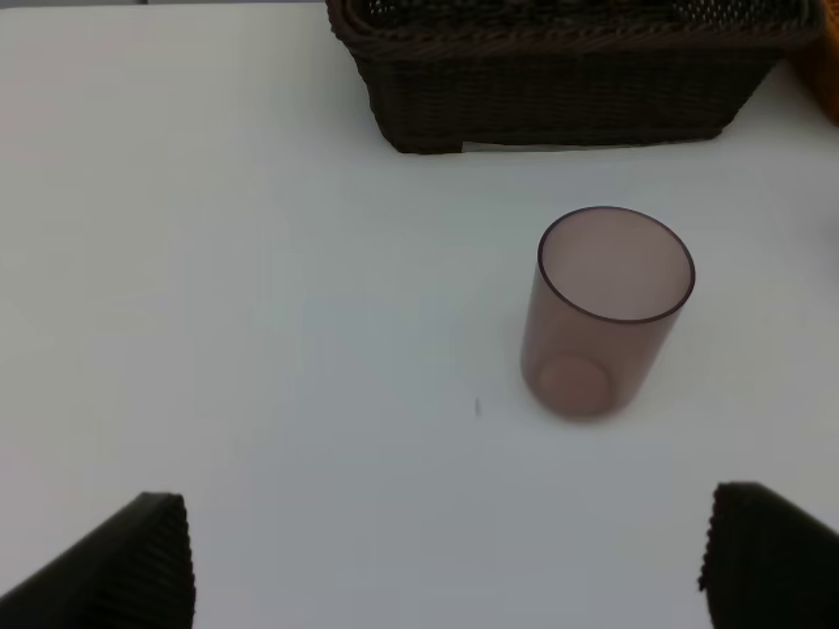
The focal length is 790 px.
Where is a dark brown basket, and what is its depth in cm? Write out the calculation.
Location: (455, 71)
Opposite edges: (362, 76), (763, 76)
Size in the image = 763 - 362 = 401 px
True size ≈ 24.6 cm
Depth = focal length * true size / size in the image = 790 * 24.6 / 401 = 48.5 cm
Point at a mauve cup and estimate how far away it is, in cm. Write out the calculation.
Location: (616, 274)
Opposite edges: (542, 401), (643, 215)
Size in the image = sqrt((643 - 542)^2 + (401 - 215)^2) = 212 px
True size ≈ 10.5 cm
Depth = focal length * true size / size in the image = 790 * 10.5 / 212 = 39.1 cm
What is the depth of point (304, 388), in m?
0.416
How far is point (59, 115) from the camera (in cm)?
53.5
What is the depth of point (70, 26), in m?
0.596
